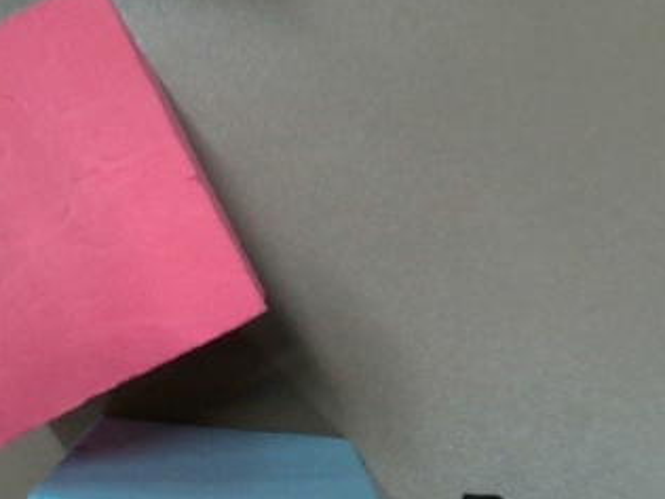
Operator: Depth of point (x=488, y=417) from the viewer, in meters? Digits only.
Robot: 0.194
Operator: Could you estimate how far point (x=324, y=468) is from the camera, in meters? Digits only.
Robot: 0.164
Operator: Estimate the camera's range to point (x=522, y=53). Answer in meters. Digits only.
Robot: 0.194
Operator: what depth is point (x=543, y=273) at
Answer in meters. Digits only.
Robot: 0.195
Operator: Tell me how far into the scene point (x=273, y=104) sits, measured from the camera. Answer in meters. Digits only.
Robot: 0.190
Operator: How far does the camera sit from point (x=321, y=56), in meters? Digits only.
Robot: 0.190
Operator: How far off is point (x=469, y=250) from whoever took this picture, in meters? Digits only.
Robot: 0.194
